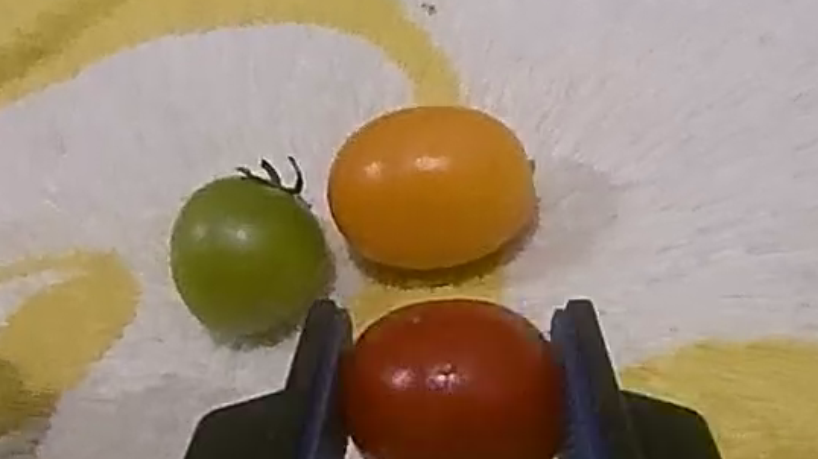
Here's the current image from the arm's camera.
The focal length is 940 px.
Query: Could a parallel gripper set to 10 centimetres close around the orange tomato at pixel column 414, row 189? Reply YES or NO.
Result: YES
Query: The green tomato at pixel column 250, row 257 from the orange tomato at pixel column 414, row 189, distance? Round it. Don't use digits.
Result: four centimetres
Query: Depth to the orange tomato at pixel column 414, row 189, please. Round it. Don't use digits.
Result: nineteen centimetres
